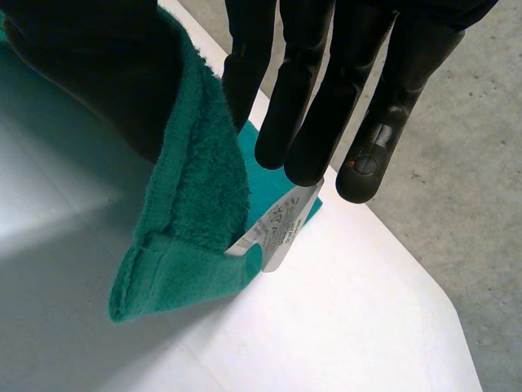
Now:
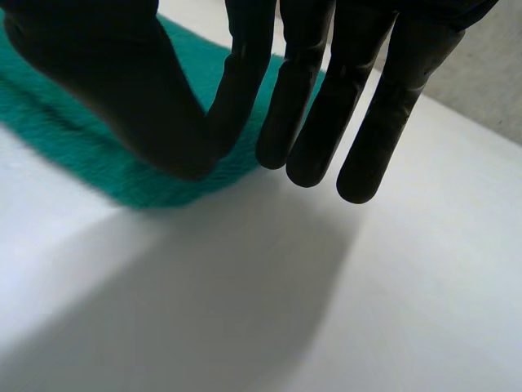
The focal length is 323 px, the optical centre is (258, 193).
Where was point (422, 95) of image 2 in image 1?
hidden
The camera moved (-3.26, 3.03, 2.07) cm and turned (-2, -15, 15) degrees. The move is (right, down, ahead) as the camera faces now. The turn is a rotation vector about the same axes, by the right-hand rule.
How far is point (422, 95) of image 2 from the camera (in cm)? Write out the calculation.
Same point in image 1: hidden, so can't triangulate
Depth by eye ~ 58.2 cm
